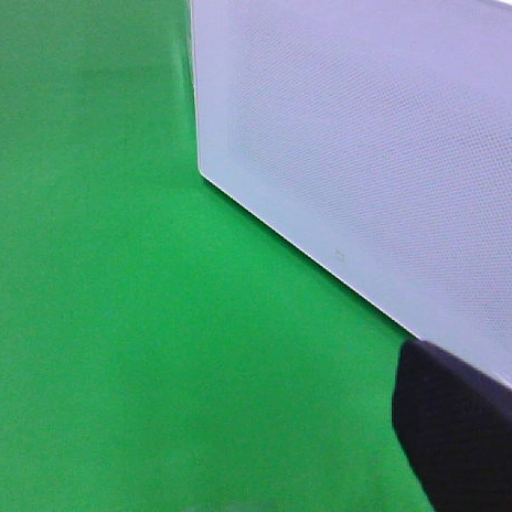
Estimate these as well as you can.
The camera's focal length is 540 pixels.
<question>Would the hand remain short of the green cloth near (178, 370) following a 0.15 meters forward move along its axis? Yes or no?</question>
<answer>Yes.</answer>
